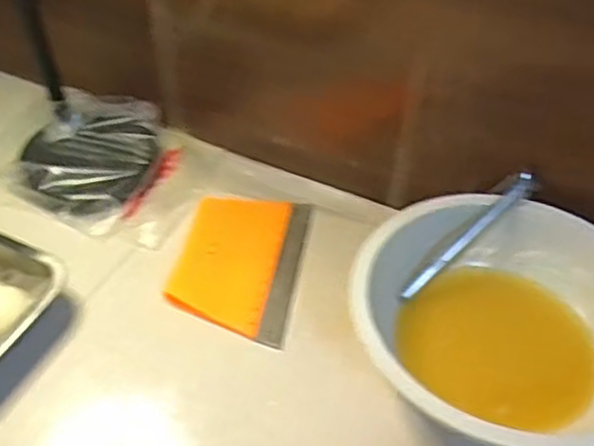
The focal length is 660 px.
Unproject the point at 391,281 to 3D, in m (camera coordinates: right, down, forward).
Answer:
(0.089, 0.055, 0.627)

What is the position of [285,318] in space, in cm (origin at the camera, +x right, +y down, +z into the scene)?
(-1.2, 9.6, 66.5)

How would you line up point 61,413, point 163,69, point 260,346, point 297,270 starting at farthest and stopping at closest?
point 163,69 > point 297,270 > point 260,346 > point 61,413

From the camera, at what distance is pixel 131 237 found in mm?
729

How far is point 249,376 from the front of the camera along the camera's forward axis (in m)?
0.620

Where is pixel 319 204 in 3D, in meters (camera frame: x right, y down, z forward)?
(0.027, -0.022, 0.794)

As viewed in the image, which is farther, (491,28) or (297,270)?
(297,270)

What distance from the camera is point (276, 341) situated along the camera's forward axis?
646mm

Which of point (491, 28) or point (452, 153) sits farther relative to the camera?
point (452, 153)

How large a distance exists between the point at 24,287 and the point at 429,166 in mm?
437

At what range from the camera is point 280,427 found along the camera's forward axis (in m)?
0.582

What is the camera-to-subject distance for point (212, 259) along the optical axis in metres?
0.697

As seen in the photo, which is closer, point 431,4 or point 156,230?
point 431,4

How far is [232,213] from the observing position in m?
0.744

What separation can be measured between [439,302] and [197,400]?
0.240 meters

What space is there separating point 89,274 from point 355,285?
290 millimetres

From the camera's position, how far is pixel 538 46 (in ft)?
1.999

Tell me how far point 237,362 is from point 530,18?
41.4cm

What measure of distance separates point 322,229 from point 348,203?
3.58 inches

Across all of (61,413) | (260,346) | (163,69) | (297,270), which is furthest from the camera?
(163,69)

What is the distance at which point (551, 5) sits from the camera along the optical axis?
0.593m

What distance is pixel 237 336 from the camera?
648 mm

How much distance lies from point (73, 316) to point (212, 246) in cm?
16.0
